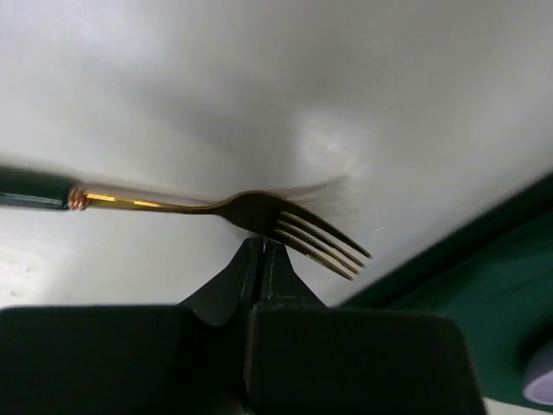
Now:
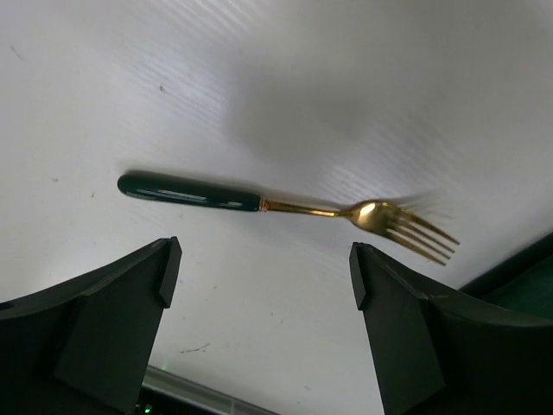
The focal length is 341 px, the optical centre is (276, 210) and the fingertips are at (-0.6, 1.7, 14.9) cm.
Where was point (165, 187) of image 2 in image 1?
out of view
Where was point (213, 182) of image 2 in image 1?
out of view
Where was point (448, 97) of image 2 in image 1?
out of view
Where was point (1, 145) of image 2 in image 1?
out of view
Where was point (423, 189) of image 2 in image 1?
[324, 179]
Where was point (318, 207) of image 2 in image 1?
[171, 200]
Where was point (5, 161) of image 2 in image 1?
out of view
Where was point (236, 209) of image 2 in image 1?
[25, 206]
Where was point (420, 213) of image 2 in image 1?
[320, 210]
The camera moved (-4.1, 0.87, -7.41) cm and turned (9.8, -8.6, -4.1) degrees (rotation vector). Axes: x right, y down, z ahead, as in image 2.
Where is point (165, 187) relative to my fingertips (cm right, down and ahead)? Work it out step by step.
Same point in image 1: out of view, so can't triangulate
Depth by eye ≈ 19.3 cm
Right of the camera = (x - centre x) * depth / focal length = (165 - 276) * 19.3 / 341 = -6.3 cm
Down from the camera = (y - centre y) * depth / focal length = (187 - 210) * 19.3 / 341 = -1.3 cm
Offset = (right, down, depth) - fingertips = (-6.3, -1.3, 19.3) - (-0.6, 1.7, 14.9) = (-5.7, -3.0, 4.4) cm
Between the fingers? no
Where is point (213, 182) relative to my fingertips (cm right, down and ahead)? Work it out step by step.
Same point in image 1: out of view, so can't triangulate
Depth by eye ≈ 19.6 cm
Right of the camera = (x - centre x) * depth / focal length = (213 - 276) * 19.6 / 341 = -3.6 cm
Down from the camera = (y - centre y) * depth / focal length = (182 - 210) * 19.6 / 341 = -1.6 cm
Offset = (right, down, depth) - fingertips = (-3.6, -1.6, 19.6) - (-0.6, 1.7, 14.9) = (-3.0, -3.3, 4.7) cm
Between the fingers? no
